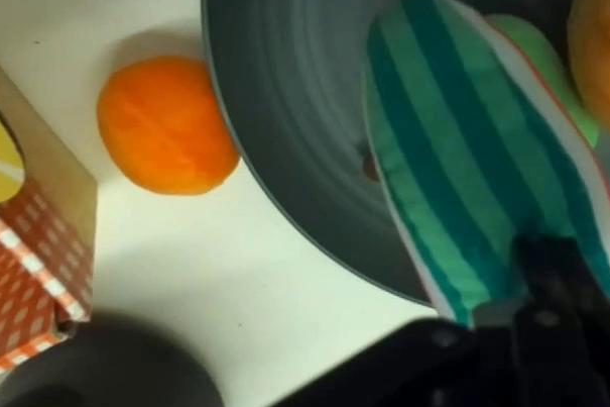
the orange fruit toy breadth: 5cm.
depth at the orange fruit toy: 28cm.
